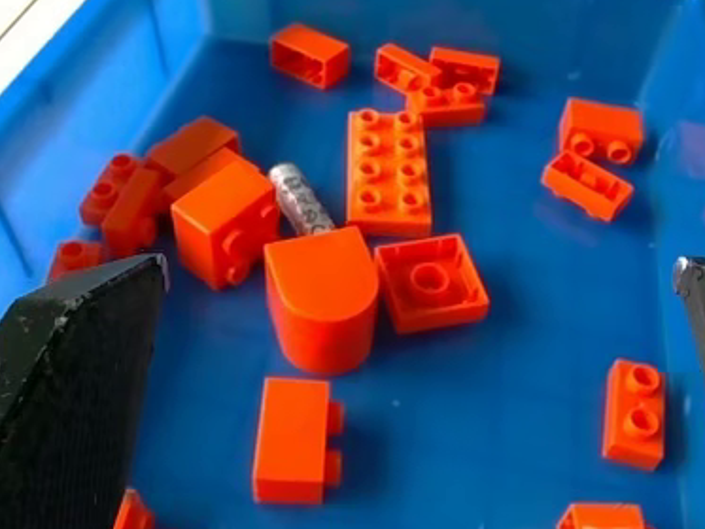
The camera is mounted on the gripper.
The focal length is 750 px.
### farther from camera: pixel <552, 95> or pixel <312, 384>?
pixel <552, 95>

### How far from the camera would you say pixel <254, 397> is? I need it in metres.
0.223

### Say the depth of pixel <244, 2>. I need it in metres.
0.329

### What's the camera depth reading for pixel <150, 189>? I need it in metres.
0.255

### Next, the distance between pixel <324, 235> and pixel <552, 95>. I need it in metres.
0.155

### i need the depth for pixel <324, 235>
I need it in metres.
0.225

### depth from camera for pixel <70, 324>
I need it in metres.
0.071

